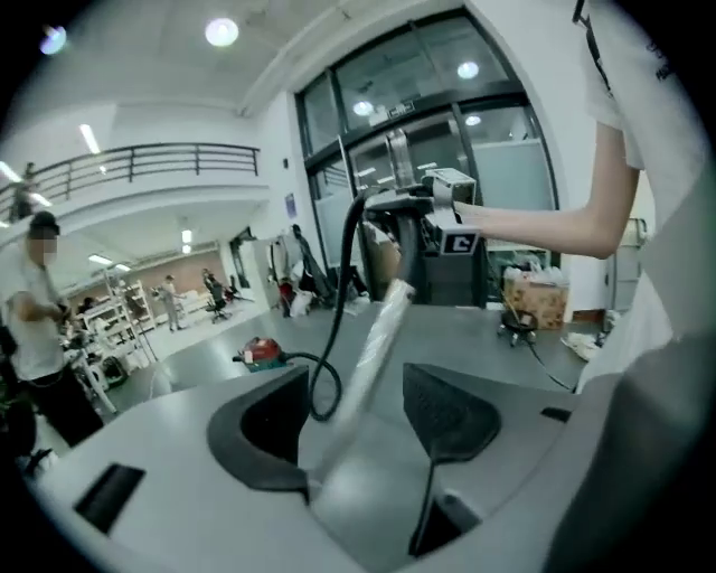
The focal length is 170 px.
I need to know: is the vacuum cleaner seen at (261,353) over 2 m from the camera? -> no
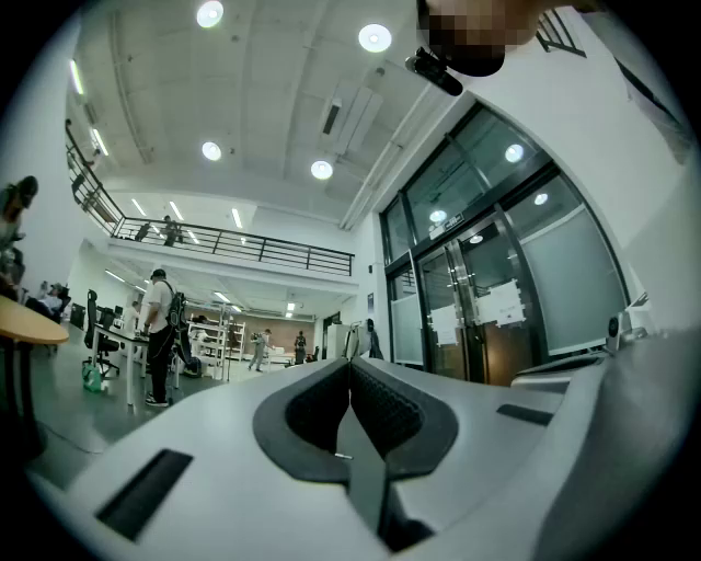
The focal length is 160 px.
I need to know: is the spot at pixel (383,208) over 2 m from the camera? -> yes
